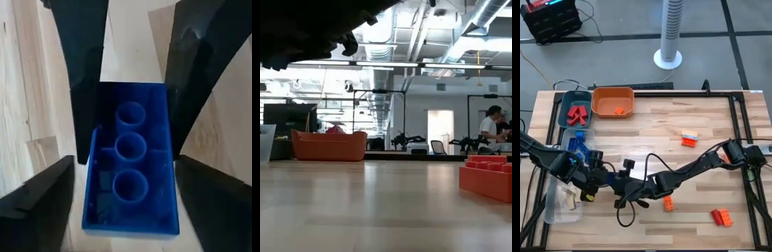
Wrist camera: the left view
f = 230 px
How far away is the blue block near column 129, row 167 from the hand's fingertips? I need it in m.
0.018 metres
